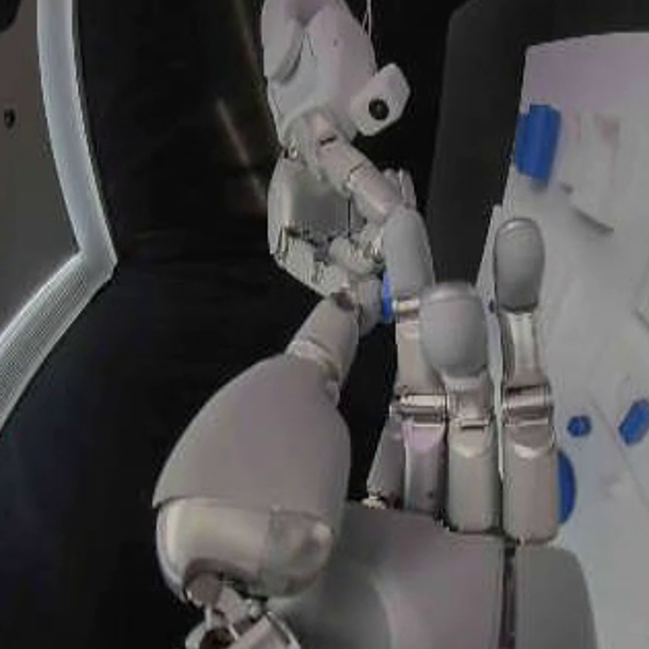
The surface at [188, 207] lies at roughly 1.4 metres from the camera.
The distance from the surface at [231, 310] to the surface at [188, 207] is 0.6 metres.
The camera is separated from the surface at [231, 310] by 1.2 metres.
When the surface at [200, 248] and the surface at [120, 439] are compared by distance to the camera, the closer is the surface at [120, 439].
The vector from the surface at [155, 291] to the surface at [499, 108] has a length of 1.6 metres.
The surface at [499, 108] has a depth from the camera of 0.3 metres.
